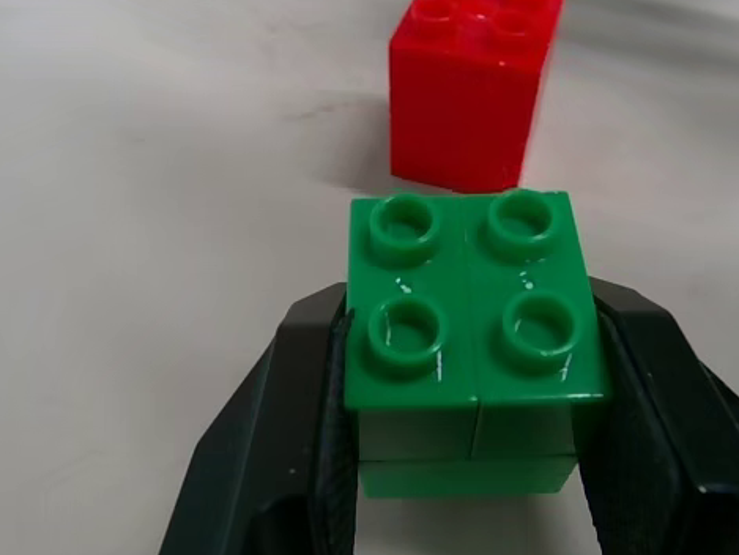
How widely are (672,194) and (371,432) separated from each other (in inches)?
3.82

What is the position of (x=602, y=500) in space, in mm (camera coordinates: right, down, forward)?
(29, 28, 77)

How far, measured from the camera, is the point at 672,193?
0.137 m

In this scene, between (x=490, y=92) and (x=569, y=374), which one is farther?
(x=490, y=92)

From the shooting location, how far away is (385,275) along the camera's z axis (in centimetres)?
8.5

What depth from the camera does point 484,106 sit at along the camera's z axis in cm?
12.7

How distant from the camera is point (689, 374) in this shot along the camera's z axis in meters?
0.066

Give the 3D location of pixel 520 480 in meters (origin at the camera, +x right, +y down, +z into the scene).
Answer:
(0.022, 0.030, 0.091)

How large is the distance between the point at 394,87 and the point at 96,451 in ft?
0.292

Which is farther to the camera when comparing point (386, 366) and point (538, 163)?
point (538, 163)

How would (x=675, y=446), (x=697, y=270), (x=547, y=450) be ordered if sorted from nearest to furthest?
(x=675, y=446)
(x=547, y=450)
(x=697, y=270)

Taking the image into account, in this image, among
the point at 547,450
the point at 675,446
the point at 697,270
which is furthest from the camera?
the point at 697,270

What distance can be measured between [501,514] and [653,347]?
3.6 centimetres

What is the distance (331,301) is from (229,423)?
23 millimetres

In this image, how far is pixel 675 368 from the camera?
6.7 centimetres

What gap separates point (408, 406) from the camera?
74 mm

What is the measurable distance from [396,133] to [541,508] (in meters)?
0.086

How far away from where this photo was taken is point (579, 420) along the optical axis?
0.075 metres

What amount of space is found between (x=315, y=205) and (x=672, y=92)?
9.9 centimetres

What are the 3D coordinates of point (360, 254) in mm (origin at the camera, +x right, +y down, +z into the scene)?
(-1, -3, 87)

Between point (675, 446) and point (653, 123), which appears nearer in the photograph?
point (675, 446)

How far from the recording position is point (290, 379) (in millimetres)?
69

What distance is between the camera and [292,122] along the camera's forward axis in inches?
6.08
